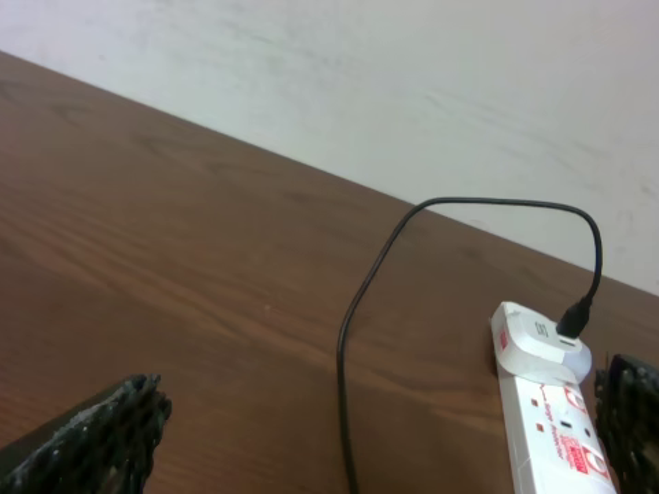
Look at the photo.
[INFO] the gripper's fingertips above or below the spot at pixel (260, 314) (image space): below
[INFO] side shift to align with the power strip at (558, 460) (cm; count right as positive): 12.1
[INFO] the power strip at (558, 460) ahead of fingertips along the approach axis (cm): 12.8
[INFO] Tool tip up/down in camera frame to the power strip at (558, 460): down
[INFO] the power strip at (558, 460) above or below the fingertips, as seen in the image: below
